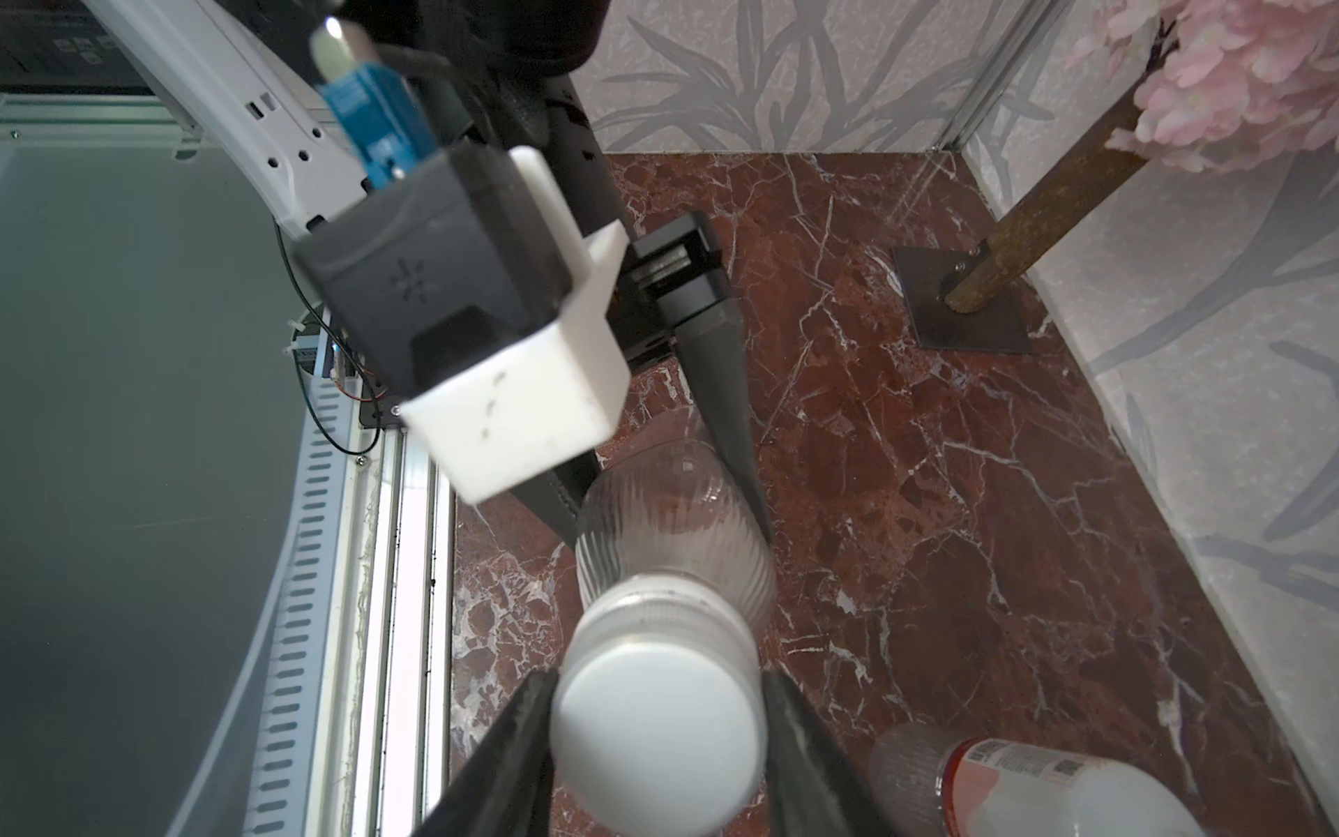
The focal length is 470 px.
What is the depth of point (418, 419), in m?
0.075
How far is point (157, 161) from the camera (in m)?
0.528
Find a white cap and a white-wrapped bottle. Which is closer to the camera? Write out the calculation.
White cap: pixel (657, 736), depth ~ 8.2 cm
White-wrapped bottle: pixel (955, 786), depth ~ 28.1 cm
Depths: 8.2 < 28.1
Answer: white cap
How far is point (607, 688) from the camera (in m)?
0.081
